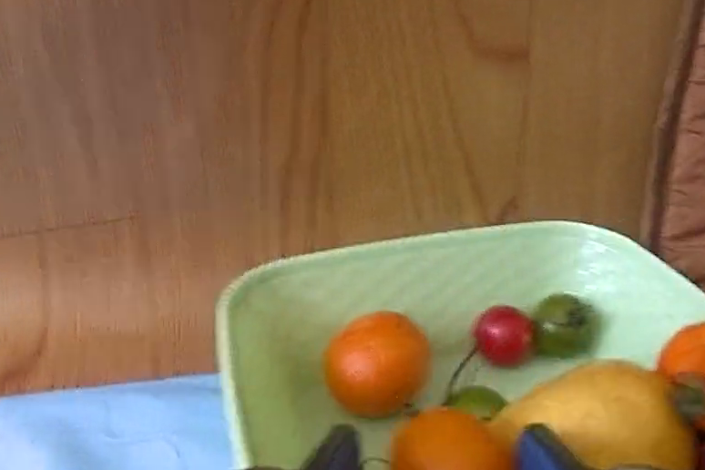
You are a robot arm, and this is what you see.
- Taking horizontal pixel position as a number rising toward the right, does the red cherry-like fruit near (502, 331) score higher than the leafy cap near (692, 398)?
- No
- If a cover slid in from the right edge of the image, would the red cherry-like fruit near (502, 331) be hidden after or before the leafy cap near (692, 398)?
- After
